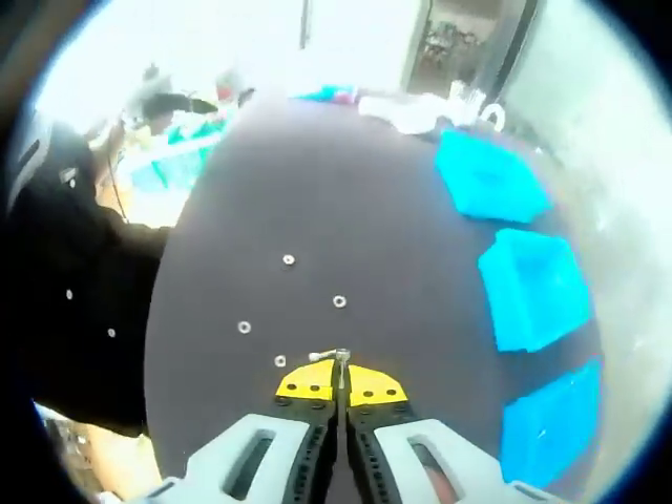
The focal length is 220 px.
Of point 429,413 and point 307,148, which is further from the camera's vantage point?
point 307,148

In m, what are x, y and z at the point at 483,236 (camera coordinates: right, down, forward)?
(0.168, -0.028, 0.239)

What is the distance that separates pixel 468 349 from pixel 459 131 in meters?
0.421

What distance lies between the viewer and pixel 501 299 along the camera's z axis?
17.8 cm

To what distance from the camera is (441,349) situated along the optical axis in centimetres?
17.4

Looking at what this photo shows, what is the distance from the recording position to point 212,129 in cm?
96.6

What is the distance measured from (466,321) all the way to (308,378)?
0.167 metres

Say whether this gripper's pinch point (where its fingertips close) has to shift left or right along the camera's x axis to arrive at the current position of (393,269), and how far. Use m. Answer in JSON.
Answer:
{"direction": "right", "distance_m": 0.031}

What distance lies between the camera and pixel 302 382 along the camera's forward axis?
0.082 meters

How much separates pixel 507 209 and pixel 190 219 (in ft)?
1.302

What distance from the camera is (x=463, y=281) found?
0.679 feet

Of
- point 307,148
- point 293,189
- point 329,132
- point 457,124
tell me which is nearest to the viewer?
point 293,189

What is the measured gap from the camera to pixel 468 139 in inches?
10.09

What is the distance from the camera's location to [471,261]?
21.9 cm

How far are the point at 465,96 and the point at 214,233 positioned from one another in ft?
1.888

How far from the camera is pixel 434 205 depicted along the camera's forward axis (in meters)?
0.251

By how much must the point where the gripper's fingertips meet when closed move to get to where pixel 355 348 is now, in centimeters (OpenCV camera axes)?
(-0.5, 1.6, 4.1)

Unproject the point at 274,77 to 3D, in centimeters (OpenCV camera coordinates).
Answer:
(-20.3, -50.5, 43.7)

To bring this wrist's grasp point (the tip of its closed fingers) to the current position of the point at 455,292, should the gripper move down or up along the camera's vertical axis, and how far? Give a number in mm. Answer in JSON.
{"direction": "up", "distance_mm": 23}

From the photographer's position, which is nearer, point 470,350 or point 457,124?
point 470,350

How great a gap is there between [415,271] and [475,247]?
91 mm

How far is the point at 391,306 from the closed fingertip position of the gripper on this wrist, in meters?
0.068

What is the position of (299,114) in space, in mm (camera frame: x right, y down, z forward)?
(-84, -254, 325)

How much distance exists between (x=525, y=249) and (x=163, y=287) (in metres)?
0.399

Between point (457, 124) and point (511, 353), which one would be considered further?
point (457, 124)

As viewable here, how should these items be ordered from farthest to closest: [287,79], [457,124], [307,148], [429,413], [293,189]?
[287,79] > [457,124] > [307,148] > [293,189] > [429,413]

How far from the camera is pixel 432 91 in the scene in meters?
1.097
